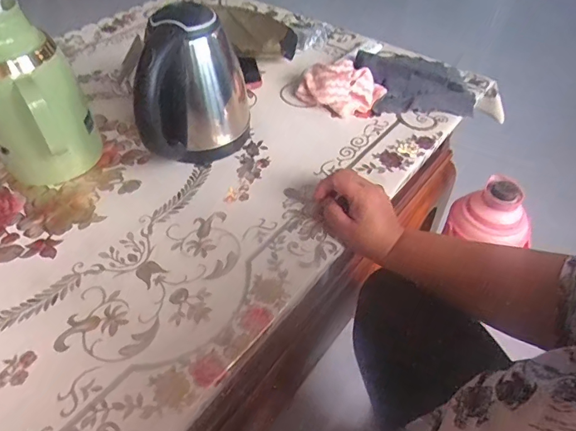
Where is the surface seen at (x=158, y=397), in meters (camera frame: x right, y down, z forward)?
(-0.123, 0.172, 0.405)

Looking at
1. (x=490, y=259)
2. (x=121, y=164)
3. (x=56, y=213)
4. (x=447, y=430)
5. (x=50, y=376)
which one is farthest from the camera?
(x=121, y=164)

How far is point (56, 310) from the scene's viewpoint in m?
0.467

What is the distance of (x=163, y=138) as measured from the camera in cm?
55.5

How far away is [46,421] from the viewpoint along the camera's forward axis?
0.387m

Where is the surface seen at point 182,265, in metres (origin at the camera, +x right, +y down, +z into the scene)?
(-0.126, 0.060, 0.513)

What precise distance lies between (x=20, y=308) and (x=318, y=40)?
2.367ft

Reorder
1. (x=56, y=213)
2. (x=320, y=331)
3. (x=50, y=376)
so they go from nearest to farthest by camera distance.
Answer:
(x=50, y=376)
(x=56, y=213)
(x=320, y=331)

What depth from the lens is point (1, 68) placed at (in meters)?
0.500

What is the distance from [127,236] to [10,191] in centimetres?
19.5

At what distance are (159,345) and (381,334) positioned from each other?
0.307m

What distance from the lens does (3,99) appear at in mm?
512

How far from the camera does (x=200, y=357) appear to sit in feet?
1.423

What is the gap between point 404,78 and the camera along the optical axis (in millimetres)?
758

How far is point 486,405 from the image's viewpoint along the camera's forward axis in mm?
282

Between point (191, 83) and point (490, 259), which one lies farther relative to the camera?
point (191, 83)

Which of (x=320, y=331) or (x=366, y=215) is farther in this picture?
(x=320, y=331)

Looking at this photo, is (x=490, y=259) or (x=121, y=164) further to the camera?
(x=121, y=164)

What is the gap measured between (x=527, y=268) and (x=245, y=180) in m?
0.369

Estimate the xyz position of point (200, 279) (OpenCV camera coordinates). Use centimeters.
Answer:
(-10.2, 7.5, 49.9)

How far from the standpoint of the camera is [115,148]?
2.141ft

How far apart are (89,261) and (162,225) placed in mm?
96

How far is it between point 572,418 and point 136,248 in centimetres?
45.3
